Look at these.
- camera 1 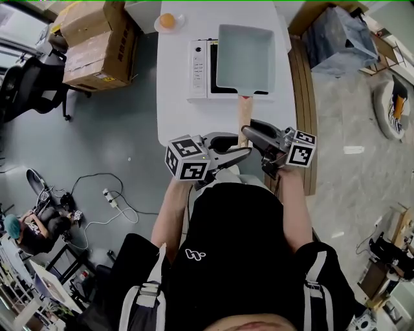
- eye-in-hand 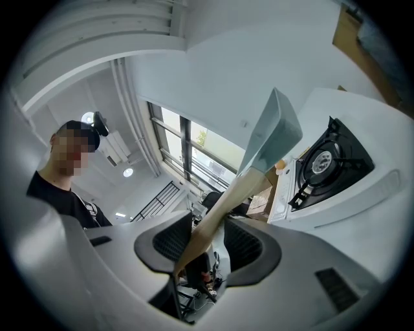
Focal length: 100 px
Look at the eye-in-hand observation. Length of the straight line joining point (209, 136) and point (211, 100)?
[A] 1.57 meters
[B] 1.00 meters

B

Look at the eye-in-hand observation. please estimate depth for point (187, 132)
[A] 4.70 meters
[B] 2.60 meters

B

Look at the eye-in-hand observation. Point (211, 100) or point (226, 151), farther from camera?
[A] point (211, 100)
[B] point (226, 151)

B

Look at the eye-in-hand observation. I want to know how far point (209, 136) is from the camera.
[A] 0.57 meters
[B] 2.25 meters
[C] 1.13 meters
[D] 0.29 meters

B

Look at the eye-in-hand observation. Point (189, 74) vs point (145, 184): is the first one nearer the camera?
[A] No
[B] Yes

B

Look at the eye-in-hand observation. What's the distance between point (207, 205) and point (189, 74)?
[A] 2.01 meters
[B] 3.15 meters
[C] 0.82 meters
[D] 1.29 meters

A

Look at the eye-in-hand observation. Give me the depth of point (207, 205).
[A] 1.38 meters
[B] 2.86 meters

A

